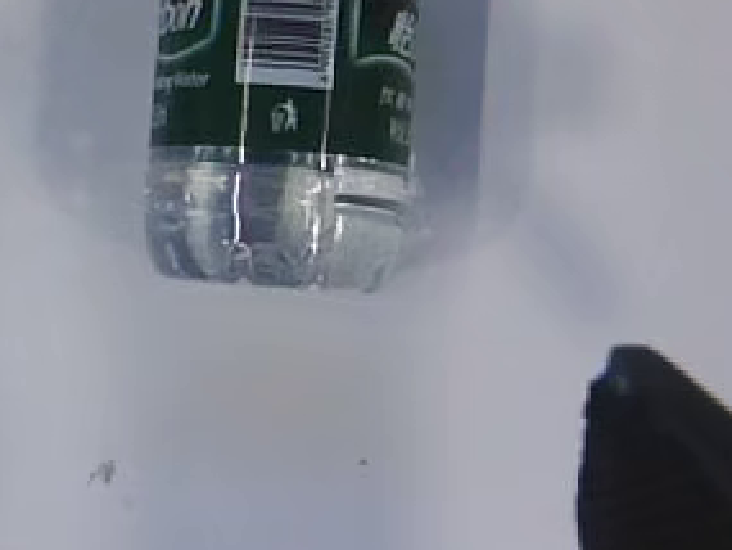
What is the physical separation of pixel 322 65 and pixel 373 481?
4.37 inches

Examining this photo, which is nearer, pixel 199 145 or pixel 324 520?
pixel 199 145

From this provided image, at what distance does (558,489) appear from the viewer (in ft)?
1.040

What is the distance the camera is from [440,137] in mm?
318

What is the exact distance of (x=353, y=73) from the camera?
0.873 feet

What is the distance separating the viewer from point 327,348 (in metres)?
0.321

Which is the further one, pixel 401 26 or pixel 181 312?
pixel 181 312

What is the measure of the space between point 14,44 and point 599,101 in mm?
153

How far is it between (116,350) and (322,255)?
0.080 meters

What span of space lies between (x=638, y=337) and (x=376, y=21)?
104 mm

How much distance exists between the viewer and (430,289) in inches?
12.54

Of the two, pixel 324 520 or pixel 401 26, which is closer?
pixel 401 26

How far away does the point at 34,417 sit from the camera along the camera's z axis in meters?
0.327

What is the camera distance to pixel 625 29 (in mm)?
314

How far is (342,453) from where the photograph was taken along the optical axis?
1.053 ft

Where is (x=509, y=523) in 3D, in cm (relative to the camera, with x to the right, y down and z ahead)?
(3.4, 5.9, 31.8)

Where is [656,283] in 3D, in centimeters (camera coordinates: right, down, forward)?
(7.0, 0.2, 31.4)

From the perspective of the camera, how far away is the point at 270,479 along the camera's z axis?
0.322m

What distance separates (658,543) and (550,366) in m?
0.215

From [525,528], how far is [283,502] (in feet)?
0.193

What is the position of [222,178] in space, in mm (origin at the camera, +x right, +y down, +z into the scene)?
(-30, -20, 265)
